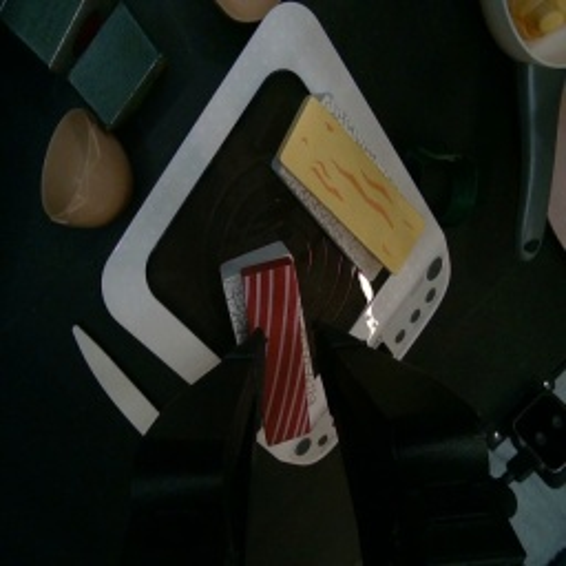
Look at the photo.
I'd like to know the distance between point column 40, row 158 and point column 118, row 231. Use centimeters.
~4.8 centimetres
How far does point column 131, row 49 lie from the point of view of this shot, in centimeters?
~15.9 centimetres
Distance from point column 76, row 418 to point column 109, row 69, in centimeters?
~17.0 centimetres
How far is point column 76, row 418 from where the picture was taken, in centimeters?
~23.1 centimetres
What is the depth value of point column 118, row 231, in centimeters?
~20.3 centimetres
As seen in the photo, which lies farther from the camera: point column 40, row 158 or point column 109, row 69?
point column 40, row 158
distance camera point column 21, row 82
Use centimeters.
~17.8 centimetres
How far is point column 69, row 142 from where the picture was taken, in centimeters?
~18.2 centimetres
